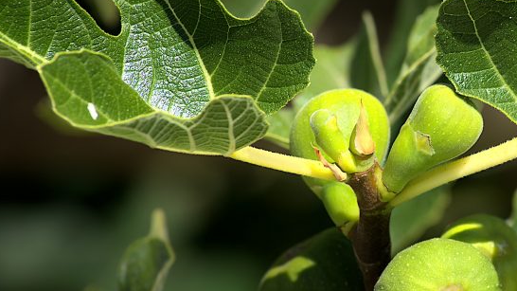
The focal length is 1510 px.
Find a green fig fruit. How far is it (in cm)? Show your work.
Pixel: (340, 144)
Edges: (336, 225), (344, 89)
Span in the image = √((344 − 336)² + (225 − 89)²) = 136 px
Real span ≈ 3.8 cm
Distance from the camera = focal length × real span / span in the image = 1510 × 3.8 / 136 = 42.2 cm
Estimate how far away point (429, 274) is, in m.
0.40
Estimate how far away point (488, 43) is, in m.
0.44
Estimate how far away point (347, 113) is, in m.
0.43
